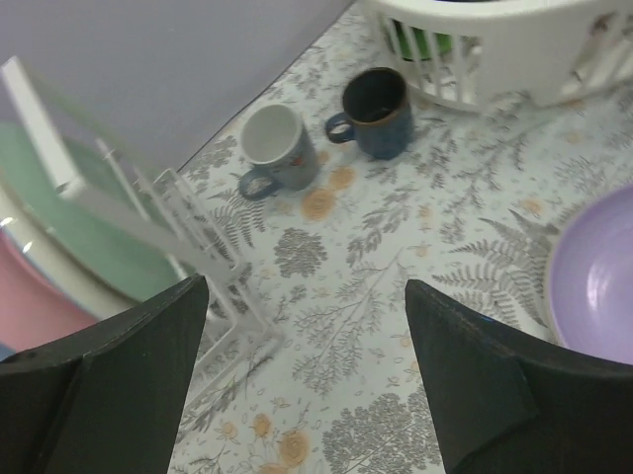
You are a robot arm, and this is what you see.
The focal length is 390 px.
Taking min over x of the image's centre point and the pink plate at column 30, row 305, which would be picked, the object or the centre? -> the object
If paper is unrolled rightward across the image from beyond both, which of the grey mug at column 278, row 149 or the dark blue mug at column 375, row 109 vanishes under it second? -> the dark blue mug
Sweeping the dark blue mug at column 375, row 109 closer to the grey mug at column 278, row 149: fingers go on which side of the dark blue mug at column 375, row 109, left or right, in the camera view? -> right
Sliding the camera sideways to get the pink plate at column 30, row 305 out of the shot quickest, which way should it move, right or left? -> right
Scanning this image left to right, as in English, would you reach the green plate at column 70, row 227 before or after the centre? -> before
